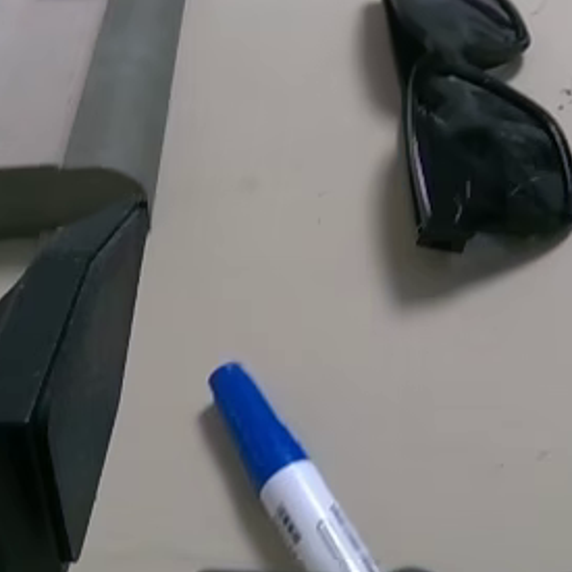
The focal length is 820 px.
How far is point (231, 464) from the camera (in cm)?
19.8
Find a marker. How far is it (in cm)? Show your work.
Location: (298, 500)
Edge pixels: (260, 499), (313, 466)
Size in pixels = √((313 - 260)² + (499 - 466)²) = 62 px
Real size ≈ 1.4 cm
Depth = focal length · real size / size in pixels = 820 · 1.4 / 62 = 18.5 cm
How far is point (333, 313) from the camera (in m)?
0.23
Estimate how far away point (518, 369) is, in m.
0.21
